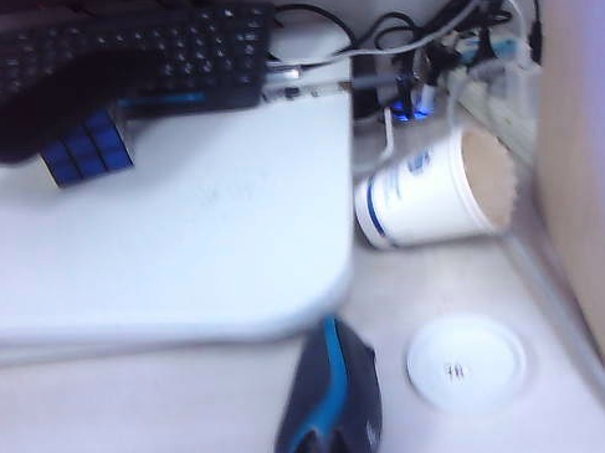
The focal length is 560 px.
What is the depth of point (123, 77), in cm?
43.8
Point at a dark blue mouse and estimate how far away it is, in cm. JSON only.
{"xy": [331, 395], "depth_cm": 27.3}
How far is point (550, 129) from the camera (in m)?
0.396
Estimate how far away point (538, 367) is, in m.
0.334
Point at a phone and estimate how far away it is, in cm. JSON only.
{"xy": [51, 104], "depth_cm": 41.2}
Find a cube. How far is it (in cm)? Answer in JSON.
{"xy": [92, 149], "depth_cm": 43.6}
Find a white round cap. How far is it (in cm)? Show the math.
Location: (467, 363)
Edges: (405, 363), (528, 363)
Apparent size = 528 - 405 = 123 px
True size ≈ 7.3 cm
Distance from the camera = focal length × true size / apparent size = 560 × 7.3 / 123 = 33.2 cm
